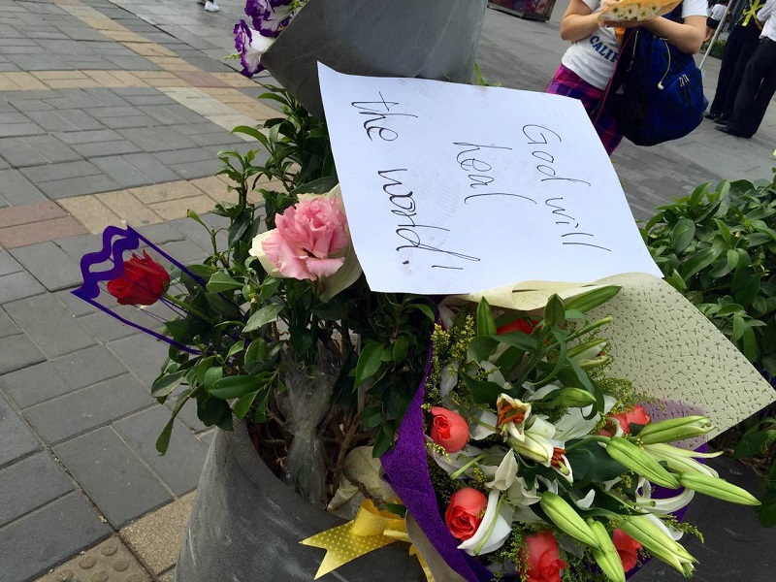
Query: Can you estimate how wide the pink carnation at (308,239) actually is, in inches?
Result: Close to 3.4 in.
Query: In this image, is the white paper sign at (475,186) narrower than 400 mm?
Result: yes
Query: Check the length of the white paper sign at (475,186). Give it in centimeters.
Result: 34.9 cm or so.
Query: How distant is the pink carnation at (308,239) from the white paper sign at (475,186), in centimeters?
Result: That's roughly 18.1 cm.
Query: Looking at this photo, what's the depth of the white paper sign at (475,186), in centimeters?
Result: 104.6 cm from the camera.
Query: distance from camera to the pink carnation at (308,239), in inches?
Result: Its depth is about 38.8 in.
